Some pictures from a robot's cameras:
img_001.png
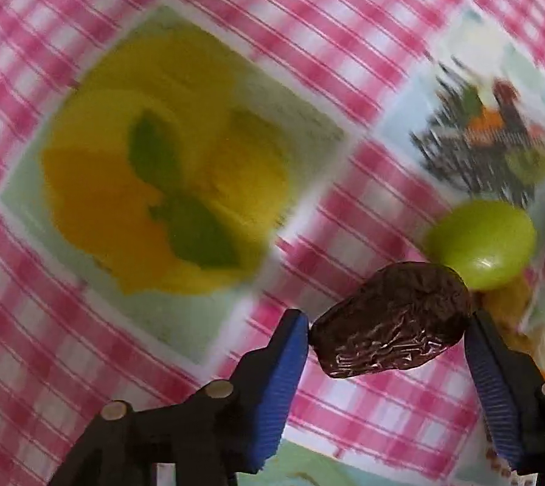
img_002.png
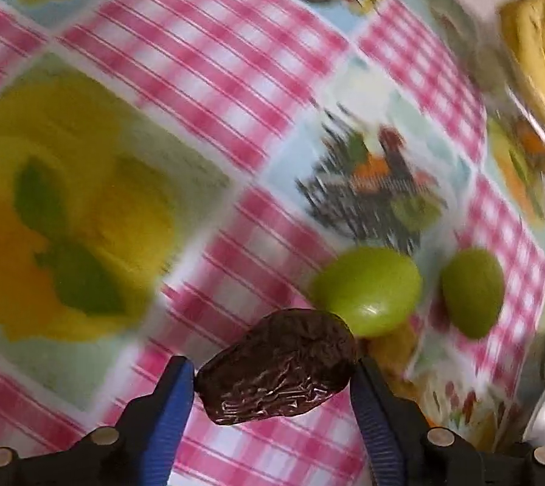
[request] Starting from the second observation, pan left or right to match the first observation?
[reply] left
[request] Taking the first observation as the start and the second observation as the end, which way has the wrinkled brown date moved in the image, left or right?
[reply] left
